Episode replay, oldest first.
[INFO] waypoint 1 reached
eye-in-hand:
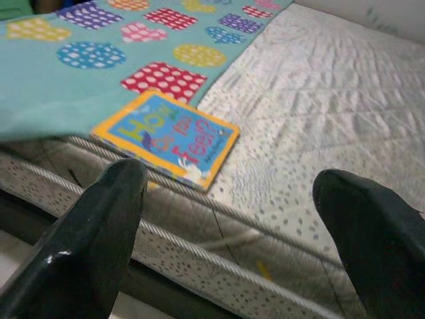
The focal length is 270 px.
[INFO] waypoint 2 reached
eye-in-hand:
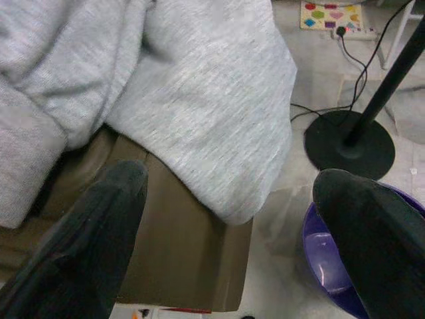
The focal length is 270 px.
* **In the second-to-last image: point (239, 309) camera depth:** 0.445 metres
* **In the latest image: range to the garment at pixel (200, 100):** 0.161 metres
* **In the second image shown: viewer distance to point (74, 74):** 0.123 metres
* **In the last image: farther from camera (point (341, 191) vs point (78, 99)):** point (78, 99)
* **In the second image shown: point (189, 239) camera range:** 0.165 metres
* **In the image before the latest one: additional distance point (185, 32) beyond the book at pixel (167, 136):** 0.345 metres
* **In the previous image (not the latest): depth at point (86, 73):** 0.519 metres
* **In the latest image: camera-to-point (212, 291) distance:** 0.203 metres
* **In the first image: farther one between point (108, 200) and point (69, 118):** point (69, 118)
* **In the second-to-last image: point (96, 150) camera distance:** 0.384 metres
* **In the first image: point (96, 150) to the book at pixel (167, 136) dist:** 0.105 metres
